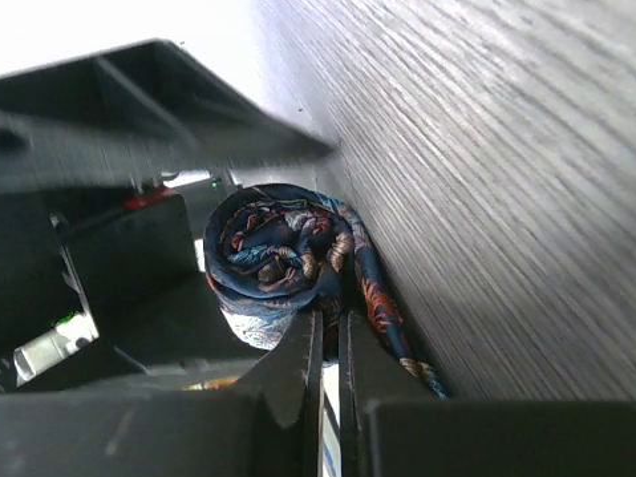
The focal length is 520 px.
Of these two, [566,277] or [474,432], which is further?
[566,277]

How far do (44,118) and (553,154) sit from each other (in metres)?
0.14

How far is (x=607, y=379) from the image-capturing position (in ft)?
0.21

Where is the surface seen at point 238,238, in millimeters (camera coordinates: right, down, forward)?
(-23, 0, 150)

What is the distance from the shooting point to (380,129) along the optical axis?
0.373 ft

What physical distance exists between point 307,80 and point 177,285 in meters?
0.10

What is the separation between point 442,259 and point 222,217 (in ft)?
0.25

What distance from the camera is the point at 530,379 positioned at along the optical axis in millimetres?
81

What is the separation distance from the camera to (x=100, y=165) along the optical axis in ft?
0.46

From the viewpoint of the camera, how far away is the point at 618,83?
50mm

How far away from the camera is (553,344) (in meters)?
0.07

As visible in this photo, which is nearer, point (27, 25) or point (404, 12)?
point (404, 12)

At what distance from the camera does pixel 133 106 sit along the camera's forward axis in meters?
0.16

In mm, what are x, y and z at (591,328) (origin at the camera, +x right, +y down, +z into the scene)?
(35, 11, 63)

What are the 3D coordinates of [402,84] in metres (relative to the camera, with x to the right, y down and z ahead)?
(0.016, -0.029, 0.097)

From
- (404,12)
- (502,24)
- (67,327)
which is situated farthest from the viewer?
(67,327)

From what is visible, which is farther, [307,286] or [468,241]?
[307,286]

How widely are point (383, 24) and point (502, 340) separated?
62mm

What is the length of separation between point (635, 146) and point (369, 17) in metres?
0.07

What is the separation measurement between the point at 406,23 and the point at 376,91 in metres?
0.02

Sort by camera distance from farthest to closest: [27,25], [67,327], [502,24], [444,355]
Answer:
[27,25], [67,327], [444,355], [502,24]

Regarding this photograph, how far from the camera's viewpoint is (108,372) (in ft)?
0.59

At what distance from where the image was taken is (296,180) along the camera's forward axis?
20.6 centimetres
